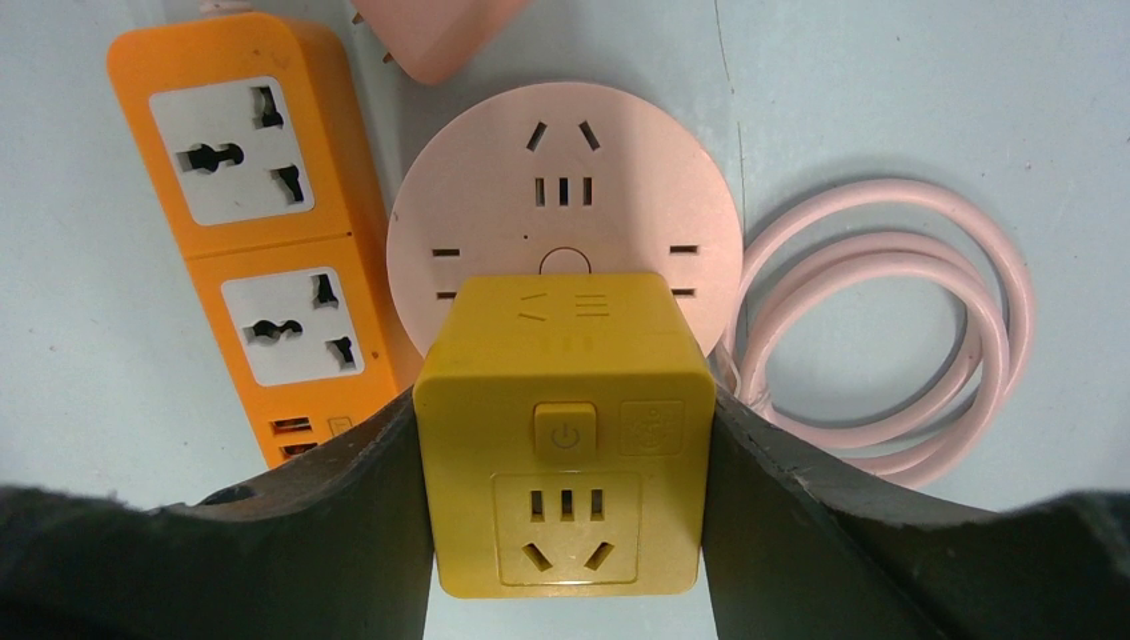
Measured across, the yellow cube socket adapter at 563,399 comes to 5 centimeters.
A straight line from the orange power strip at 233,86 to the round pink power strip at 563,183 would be 8 centimeters long.
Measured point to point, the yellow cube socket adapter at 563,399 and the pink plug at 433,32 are 9 centimeters apart.
